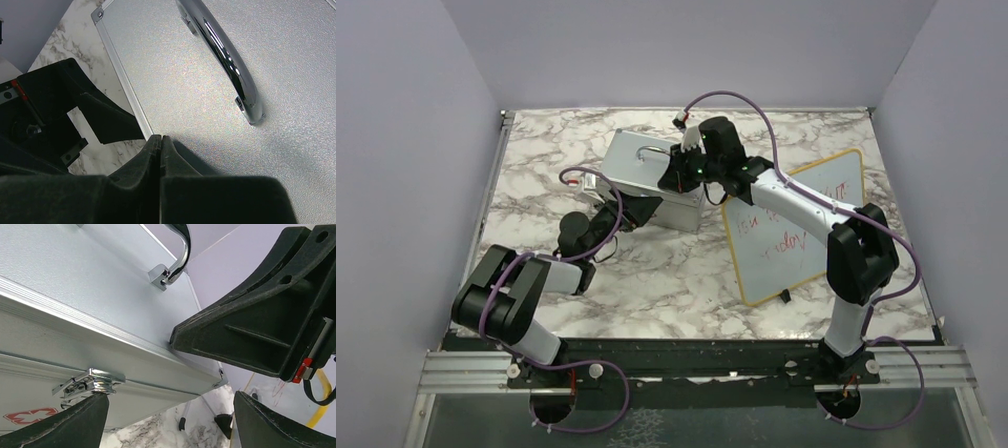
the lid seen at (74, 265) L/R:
left
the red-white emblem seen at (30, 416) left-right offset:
0.11 meters left
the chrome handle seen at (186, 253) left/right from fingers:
0.01 meters right
